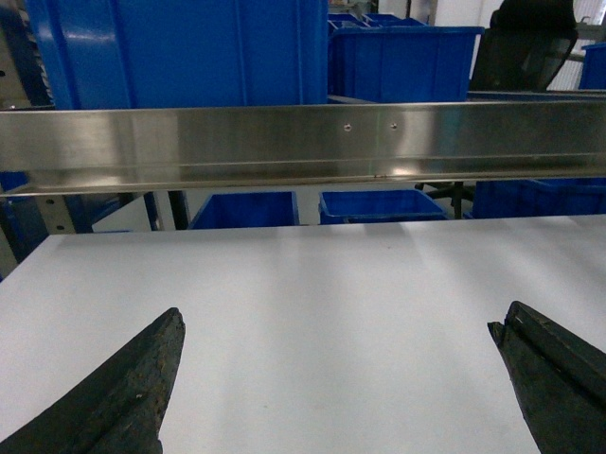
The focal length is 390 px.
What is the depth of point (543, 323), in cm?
8.7
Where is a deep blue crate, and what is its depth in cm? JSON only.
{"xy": [564, 196], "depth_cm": 89.2}
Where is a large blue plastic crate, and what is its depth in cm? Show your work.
Location: (116, 54)
Edge pixels: (42, 54), (326, 54)
Span in pixels = 326 − 42 = 284 px
Real span ≈ 30.9 cm
Distance from the camera = focal length × real span ÷ span in pixels = 390 × 30.9 ÷ 284 = 42.4 cm
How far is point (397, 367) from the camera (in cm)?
34.9
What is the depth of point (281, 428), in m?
0.298
